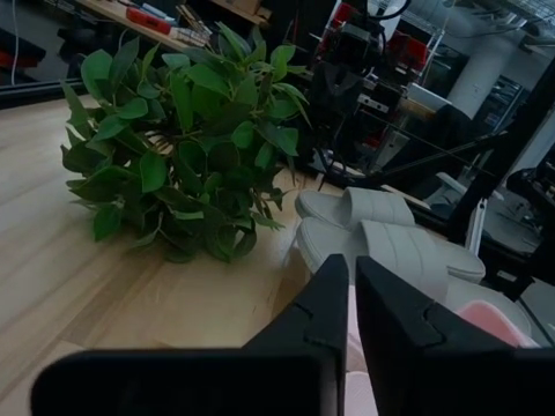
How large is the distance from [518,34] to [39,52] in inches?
179.10

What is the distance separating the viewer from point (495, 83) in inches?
158.93

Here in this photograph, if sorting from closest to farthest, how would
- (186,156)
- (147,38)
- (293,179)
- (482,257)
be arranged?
(186,156) → (293,179) → (482,257) → (147,38)

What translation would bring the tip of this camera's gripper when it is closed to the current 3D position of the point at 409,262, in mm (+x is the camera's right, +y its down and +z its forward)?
(100, 30, 224)

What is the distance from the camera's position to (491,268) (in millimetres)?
761

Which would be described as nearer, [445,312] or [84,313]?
[445,312]

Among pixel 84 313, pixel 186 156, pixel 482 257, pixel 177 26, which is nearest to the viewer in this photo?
pixel 84 313

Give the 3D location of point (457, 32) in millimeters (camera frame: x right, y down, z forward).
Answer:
(2042, -1993, 4052)

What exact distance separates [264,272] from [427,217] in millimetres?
484

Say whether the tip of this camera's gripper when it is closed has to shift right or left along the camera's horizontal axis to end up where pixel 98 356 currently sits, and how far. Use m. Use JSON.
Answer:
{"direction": "left", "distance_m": 0.039}

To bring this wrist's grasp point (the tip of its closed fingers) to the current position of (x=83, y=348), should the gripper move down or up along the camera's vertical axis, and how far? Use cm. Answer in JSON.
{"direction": "down", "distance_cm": 7.1}

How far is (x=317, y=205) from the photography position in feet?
1.402

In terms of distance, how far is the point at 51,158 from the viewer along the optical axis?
439 mm

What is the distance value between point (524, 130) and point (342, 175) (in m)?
0.348

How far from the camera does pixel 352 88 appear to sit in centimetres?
52.5

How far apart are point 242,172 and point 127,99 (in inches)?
4.25

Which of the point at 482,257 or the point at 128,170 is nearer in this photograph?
the point at 128,170

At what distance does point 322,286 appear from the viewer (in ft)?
0.272

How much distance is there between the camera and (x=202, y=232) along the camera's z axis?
1.163 ft

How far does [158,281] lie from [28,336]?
102mm

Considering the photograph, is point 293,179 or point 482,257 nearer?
point 293,179

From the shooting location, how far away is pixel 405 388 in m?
0.063

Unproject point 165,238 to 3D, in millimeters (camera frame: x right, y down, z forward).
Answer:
(-102, 29, 358)

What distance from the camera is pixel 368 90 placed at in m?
0.564

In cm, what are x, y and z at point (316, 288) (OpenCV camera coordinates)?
(0.9, 1.8, 8.2)

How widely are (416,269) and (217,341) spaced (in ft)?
0.601

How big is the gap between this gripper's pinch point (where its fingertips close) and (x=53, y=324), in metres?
0.237
